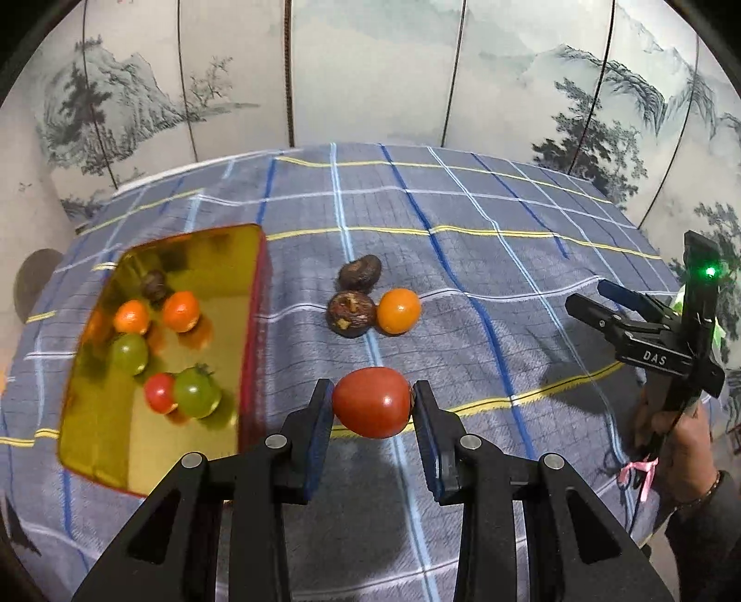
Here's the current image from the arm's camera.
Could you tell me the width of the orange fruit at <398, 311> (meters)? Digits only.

0.036

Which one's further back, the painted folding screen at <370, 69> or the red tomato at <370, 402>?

painted folding screen

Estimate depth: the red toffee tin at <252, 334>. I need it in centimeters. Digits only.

17.5

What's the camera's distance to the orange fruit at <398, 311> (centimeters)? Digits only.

21.8

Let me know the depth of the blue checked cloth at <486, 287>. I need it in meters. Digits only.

0.275

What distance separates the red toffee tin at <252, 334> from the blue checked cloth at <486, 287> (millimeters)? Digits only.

225

